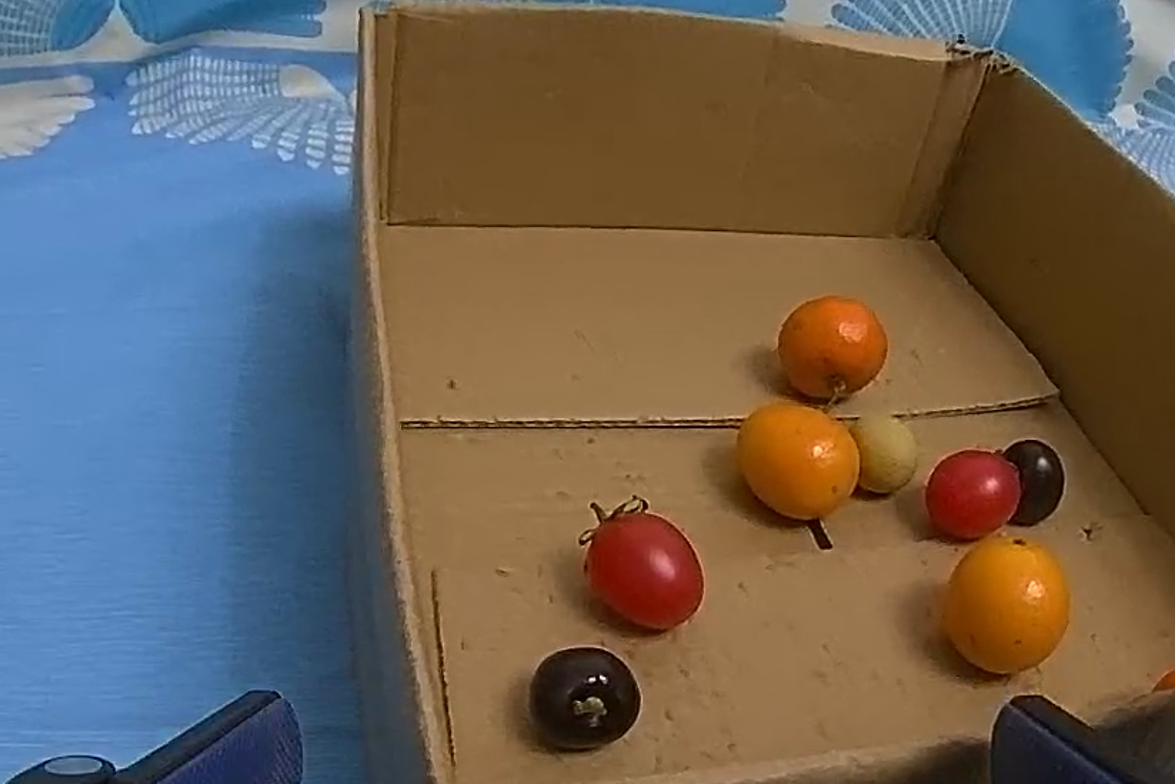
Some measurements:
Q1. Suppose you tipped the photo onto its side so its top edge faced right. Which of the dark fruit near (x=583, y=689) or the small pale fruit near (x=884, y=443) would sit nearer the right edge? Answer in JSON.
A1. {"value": "the small pale fruit"}

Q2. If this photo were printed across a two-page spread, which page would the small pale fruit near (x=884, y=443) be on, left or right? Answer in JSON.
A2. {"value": "right"}

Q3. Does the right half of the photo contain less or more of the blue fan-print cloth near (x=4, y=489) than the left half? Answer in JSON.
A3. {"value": "less"}

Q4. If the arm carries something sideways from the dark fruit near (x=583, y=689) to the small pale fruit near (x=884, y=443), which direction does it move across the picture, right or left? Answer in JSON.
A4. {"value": "right"}

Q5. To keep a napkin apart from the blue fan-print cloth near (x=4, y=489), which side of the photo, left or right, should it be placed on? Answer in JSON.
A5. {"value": "right"}

